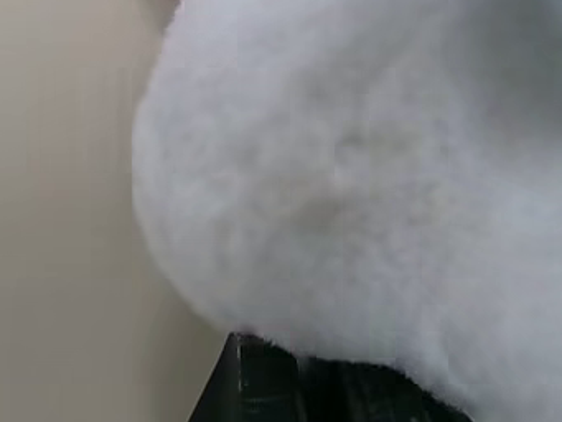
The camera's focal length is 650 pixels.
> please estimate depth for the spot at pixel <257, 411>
2.5 inches
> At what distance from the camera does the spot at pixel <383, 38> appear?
2.6 inches
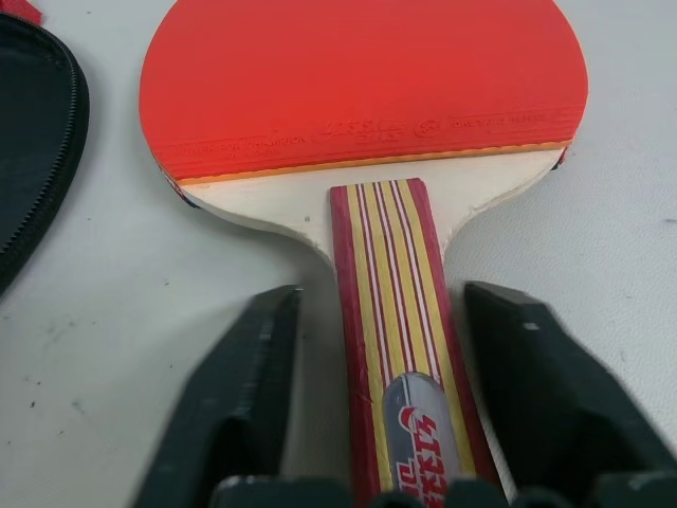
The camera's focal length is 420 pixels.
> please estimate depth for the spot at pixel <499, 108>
4.7 inches
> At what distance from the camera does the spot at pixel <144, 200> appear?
5.1 inches
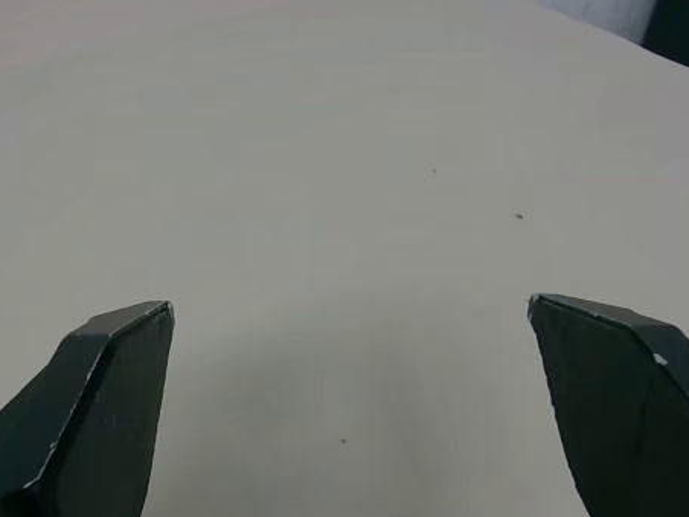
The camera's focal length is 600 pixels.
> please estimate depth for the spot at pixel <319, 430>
6.5 inches
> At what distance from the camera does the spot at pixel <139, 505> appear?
3.2 inches
